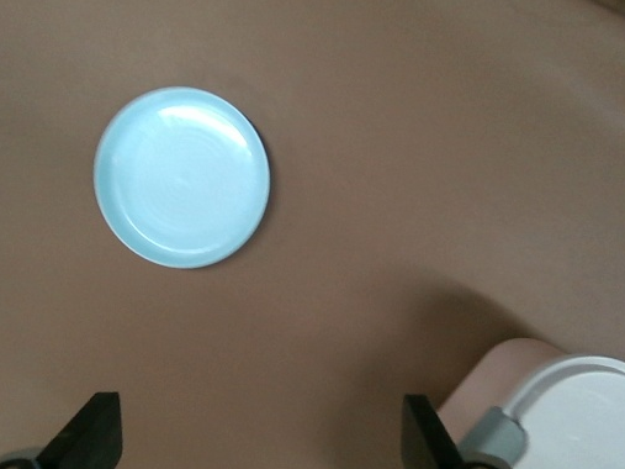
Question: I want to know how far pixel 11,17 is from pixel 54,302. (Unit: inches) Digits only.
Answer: 12.4

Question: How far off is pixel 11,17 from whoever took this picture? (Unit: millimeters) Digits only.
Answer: 499

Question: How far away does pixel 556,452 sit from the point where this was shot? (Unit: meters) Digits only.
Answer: 0.364

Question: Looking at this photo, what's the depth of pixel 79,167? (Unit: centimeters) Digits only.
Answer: 51.1

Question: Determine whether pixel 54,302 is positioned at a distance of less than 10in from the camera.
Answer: No

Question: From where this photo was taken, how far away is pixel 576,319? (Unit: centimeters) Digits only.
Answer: 50.9

